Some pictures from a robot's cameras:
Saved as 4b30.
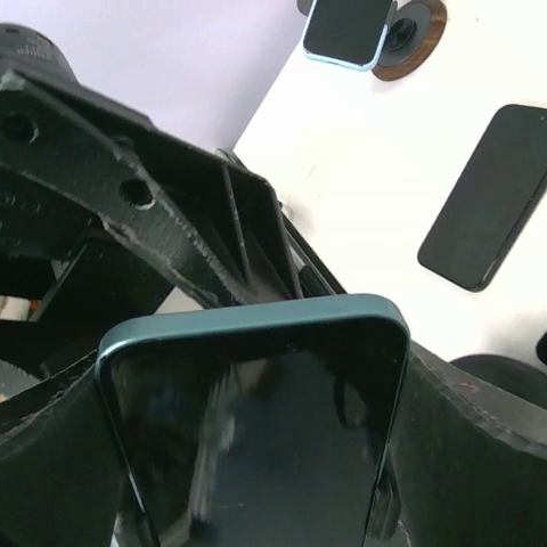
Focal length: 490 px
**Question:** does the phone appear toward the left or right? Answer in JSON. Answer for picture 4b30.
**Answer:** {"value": "right"}

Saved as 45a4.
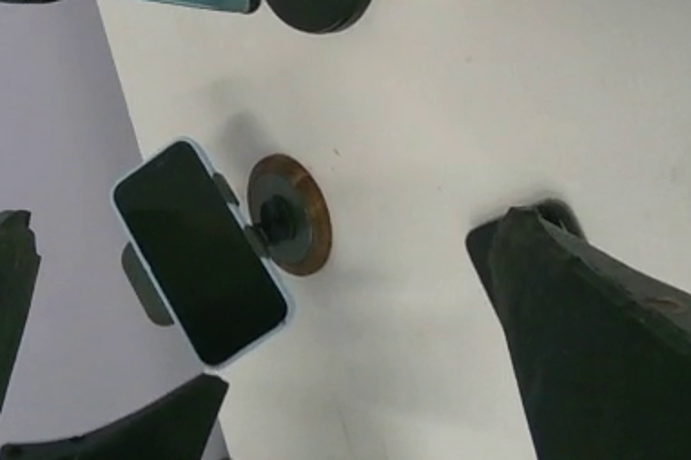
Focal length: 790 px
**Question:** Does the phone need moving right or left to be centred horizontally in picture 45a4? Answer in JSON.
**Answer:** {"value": "right"}

